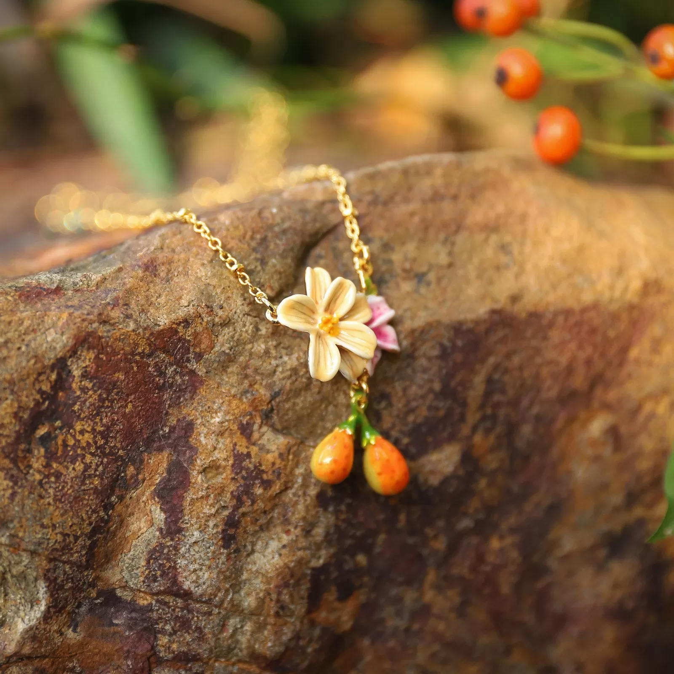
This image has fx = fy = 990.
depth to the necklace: 5.6 inches.
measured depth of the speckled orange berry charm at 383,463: 5.5 inches.
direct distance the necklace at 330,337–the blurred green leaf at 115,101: 4.7 inches.
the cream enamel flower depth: 5.6 inches.
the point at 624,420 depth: 6.2 inches.
